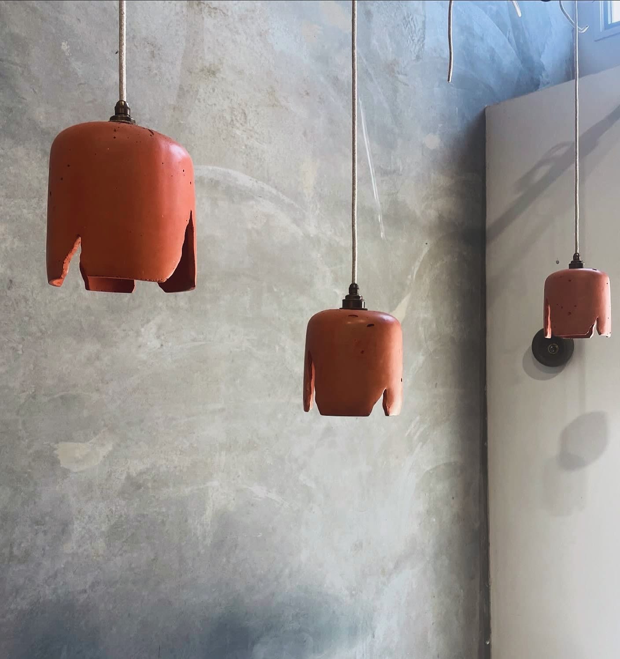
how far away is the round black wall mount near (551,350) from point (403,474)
0.47m.
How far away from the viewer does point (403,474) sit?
2.27m.
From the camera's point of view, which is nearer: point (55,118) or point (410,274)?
Point (55,118).
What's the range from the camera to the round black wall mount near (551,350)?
2.35m.
